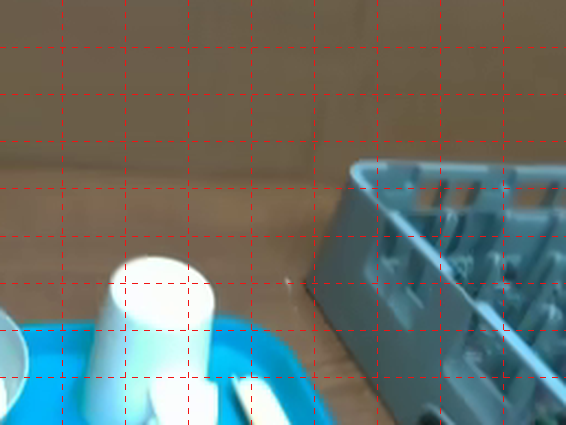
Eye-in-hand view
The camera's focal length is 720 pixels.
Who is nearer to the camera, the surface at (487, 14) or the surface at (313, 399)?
the surface at (313, 399)
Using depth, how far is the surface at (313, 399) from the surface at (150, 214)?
242 mm
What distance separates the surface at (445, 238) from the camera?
600 mm
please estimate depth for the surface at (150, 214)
613 mm
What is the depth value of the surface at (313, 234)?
655 mm
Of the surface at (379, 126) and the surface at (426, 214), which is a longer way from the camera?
the surface at (379, 126)
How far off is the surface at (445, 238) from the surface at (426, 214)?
32 mm
